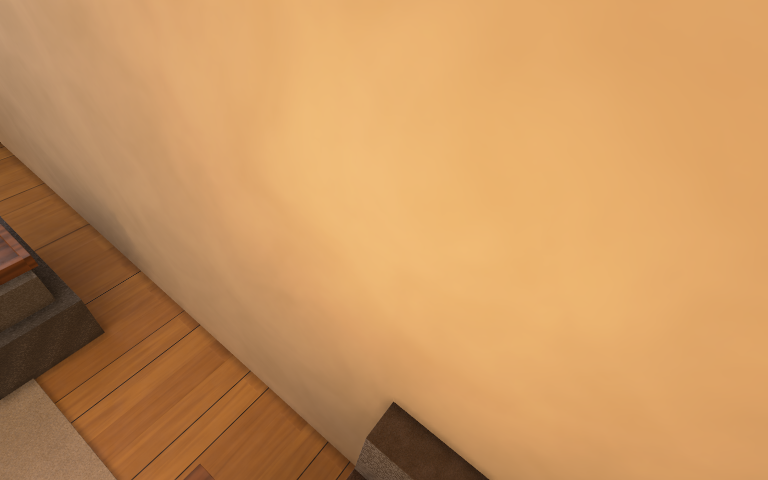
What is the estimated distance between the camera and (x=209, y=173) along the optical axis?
3.646 ft

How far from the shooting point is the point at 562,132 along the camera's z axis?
481 mm

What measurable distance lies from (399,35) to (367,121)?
0.491 feet

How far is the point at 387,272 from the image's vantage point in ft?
2.806

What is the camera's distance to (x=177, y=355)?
204.2 cm

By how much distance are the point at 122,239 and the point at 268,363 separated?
1.122 meters

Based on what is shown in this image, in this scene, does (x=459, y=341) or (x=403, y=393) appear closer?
(x=459, y=341)

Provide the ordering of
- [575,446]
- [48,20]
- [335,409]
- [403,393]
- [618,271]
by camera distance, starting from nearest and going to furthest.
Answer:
[618,271], [575,446], [403,393], [48,20], [335,409]

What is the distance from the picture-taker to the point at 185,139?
1087 mm

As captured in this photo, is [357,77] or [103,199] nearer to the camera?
[357,77]

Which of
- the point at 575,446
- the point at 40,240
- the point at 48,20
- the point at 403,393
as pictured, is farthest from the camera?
the point at 40,240

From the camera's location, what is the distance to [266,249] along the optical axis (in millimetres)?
1155

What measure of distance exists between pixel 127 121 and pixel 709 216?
4.744 feet

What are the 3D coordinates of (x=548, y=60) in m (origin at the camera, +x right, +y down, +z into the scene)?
(0.180, -0.197, 0.448)

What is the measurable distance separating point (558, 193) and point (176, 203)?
4.175ft

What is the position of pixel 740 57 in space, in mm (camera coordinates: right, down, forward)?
(309, -158, 354)

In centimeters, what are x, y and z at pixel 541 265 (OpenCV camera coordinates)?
(23.3, 3.8, 60.5)

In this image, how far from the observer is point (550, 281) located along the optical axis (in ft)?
2.003

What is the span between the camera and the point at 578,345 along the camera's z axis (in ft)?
2.118

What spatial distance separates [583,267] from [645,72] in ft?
0.852

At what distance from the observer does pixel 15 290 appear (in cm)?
165.0

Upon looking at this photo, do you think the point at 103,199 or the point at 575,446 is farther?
the point at 103,199

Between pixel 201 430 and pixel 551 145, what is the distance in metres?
1.943
